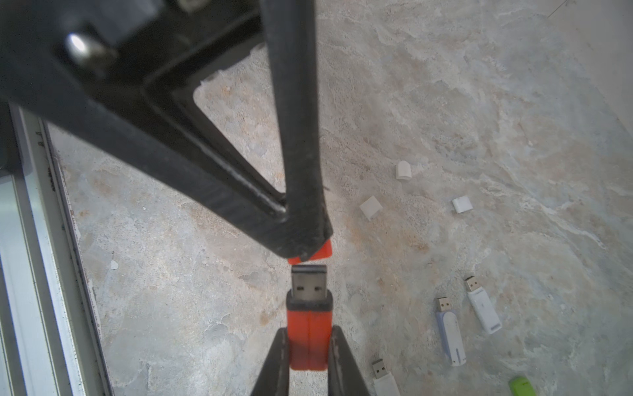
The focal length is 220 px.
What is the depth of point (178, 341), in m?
0.202
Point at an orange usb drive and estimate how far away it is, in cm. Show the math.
Pixel: (308, 299)
Opposite edges: (309, 264), (309, 369)
Size in the image = 369 - 264 = 105 px
Physical size: about 4.0 cm
Depth = focal length * physical size / size in the image = 220 * 4.0 / 105 = 8.4 cm
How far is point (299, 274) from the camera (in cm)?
8.0
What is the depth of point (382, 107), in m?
0.289
